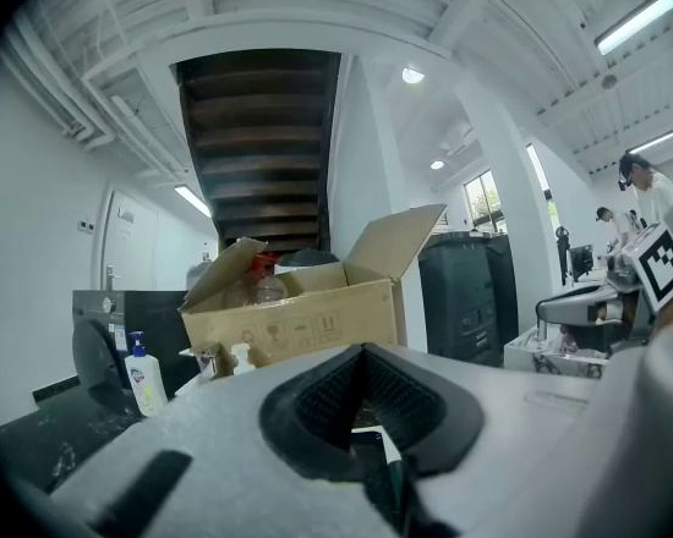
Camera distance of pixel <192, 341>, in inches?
14.8 inches
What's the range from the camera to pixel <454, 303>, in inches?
32.4 inches
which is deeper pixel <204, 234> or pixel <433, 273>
Pixel <204, 234>
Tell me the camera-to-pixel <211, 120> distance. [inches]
44.7 inches
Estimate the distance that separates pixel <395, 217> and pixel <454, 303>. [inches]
21.9 inches
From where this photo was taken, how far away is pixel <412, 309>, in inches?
27.6 inches
